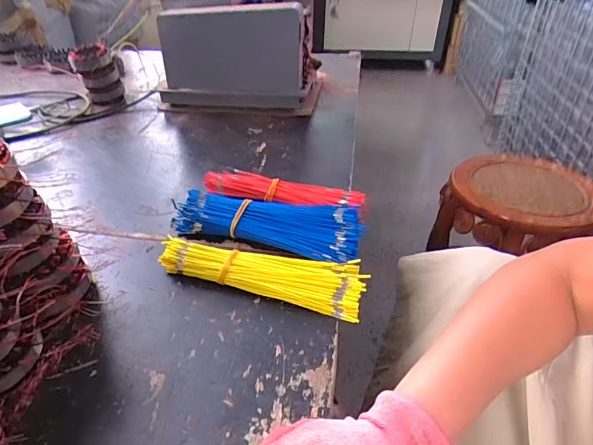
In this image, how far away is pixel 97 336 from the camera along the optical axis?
1.378 ft

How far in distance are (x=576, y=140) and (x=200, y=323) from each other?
109.6 cm

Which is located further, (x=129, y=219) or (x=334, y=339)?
(x=129, y=219)

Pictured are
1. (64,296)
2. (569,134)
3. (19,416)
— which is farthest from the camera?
(569,134)

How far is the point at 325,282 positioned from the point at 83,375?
26.1cm

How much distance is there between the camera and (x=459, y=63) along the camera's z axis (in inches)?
96.42

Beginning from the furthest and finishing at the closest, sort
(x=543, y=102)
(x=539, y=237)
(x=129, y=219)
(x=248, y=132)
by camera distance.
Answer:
1. (x=543, y=102)
2. (x=539, y=237)
3. (x=248, y=132)
4. (x=129, y=219)

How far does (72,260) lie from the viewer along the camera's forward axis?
1.428 ft

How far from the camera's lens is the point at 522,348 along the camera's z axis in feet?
1.063

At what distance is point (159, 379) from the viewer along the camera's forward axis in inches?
15.16

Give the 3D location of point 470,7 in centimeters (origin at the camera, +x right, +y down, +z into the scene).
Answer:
(92.1, -114.1, 227.3)

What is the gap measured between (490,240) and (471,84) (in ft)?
4.368

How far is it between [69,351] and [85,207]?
0.892ft

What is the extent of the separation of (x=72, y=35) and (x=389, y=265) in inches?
74.31

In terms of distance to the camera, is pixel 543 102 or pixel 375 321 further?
pixel 543 102

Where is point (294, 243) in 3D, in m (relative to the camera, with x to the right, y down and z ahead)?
(-0.004, 0.026, 0.515)

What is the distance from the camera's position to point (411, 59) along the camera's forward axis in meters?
2.583

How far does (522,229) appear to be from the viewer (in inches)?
35.39

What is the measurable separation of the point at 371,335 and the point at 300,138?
59.8cm

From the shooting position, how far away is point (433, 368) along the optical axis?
12.40 inches

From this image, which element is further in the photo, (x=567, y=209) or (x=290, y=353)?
(x=567, y=209)

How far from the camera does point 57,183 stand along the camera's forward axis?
0.657 meters

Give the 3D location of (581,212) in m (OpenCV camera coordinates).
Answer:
(0.596, -0.020, 0.915)
